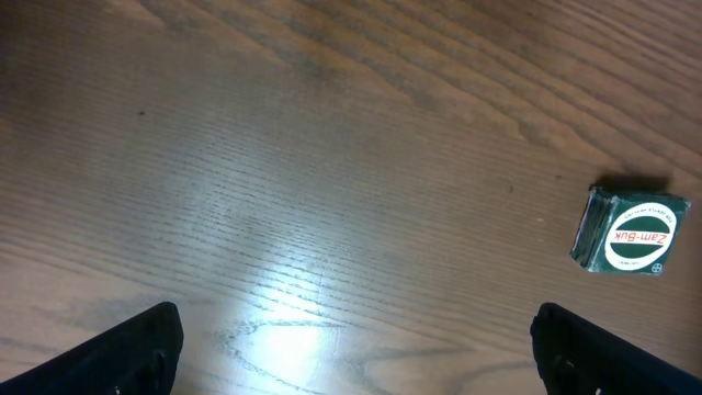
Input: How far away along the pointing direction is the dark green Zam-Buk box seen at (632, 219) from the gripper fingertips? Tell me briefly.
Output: The dark green Zam-Buk box seen at (632, 219): 15.4 centimetres.
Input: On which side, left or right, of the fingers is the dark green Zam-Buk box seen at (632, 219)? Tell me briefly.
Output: Right.
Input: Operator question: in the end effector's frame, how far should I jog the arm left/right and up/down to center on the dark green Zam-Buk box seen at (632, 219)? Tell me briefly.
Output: Move 20.4 centimetres to the right and 5.5 centimetres down.
